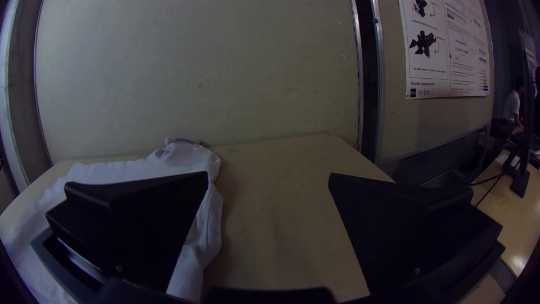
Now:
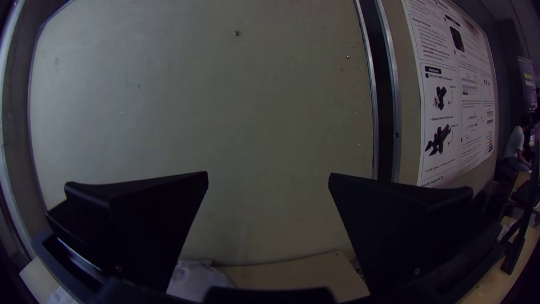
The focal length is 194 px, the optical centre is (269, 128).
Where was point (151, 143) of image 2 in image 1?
[154, 26]
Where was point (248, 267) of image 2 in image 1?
[237, 144]
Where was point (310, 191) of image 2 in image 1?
[296, 58]
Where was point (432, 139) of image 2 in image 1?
[415, 39]
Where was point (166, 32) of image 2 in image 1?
out of view
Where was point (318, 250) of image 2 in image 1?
[309, 130]
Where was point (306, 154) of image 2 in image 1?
[290, 24]
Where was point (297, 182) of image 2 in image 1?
[283, 48]
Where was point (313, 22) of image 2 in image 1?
out of view
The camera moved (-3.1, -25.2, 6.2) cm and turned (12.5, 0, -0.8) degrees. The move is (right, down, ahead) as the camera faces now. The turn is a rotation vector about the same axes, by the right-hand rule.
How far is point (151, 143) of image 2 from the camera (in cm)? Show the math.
Same point in image 1: (154, 26)
Lens distortion: too large to triangulate
Estimated depth ≈ 45.3 cm
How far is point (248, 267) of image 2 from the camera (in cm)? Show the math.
Same point in image 1: (237, 144)
Lens distortion: too large to triangulate
Estimated depth ≈ 46.6 cm
